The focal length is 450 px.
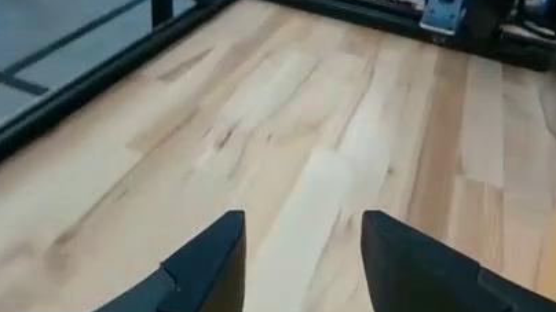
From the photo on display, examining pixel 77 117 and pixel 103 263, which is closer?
pixel 103 263

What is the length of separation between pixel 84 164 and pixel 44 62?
219.6cm

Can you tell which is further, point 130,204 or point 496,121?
point 496,121

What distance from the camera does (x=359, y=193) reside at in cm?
39.4

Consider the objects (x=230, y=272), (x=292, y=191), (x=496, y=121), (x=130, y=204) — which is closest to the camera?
(x=230, y=272)

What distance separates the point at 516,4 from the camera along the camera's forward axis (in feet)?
2.240

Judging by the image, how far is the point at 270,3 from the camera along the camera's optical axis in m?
0.724

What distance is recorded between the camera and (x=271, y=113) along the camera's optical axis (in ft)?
1.551

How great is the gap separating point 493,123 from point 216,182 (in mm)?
333

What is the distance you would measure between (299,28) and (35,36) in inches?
91.48

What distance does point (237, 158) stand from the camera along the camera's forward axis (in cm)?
40.9

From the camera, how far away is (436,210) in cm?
38.8

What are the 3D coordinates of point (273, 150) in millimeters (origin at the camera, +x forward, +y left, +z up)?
(424, 5, 5)

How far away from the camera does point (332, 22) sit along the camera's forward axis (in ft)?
2.255

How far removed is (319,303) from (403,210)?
124 mm

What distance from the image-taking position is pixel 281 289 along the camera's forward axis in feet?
1.006

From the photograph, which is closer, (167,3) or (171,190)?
(171,190)

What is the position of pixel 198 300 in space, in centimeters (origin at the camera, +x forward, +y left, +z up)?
(6.3, 1.1, -2.1)

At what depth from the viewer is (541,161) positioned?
0.467m

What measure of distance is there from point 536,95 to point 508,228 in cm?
28.0

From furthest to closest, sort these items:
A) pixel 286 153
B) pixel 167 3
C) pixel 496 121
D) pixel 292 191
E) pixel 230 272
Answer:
pixel 167 3 > pixel 496 121 > pixel 286 153 > pixel 292 191 > pixel 230 272

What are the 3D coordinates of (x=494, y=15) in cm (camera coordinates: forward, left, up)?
(62.8, -30.0, 19.5)

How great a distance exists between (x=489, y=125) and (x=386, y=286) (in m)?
0.479
